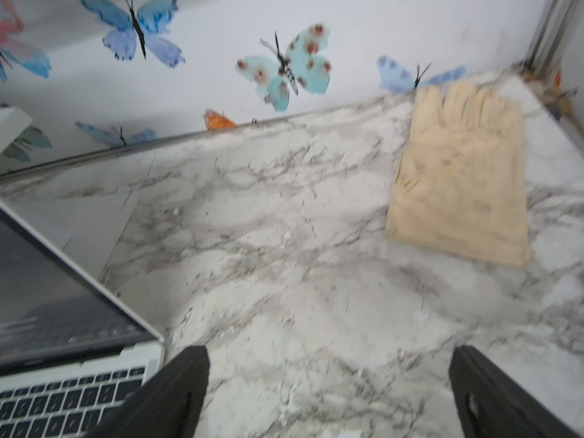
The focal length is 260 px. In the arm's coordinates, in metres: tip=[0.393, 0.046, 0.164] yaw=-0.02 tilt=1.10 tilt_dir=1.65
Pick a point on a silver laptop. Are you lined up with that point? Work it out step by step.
Silver laptop: pixel (49, 350)
Where the gripper would land if lowered straight down: (367, 396)
Error right in the image ≈ -0.322 m
Error up in the image ≈ 0.038 m
Image right, in the arm's axes = (cos(yaw), sin(yaw)) = (cos(-0.02), sin(-0.02)) = (1.000, -0.020)
Image up, in the arm's axes = (-sin(yaw), cos(yaw)) = (0.020, 1.000)
Move = error right × image right + error up × image up = -0.322 × (1.000, -0.020) + 0.038 × (0.020, 1.000) = (-0.321, 0.044) m
Target = tip + move = (0.393, 0.046) + (-0.321, 0.044) = (0.072, 0.090) m
Length of the move = √((-0.321)² + 0.044²) = 0.324 m
Lined up (within 0.02 m)? 0.324 ≥ 0.02, so no
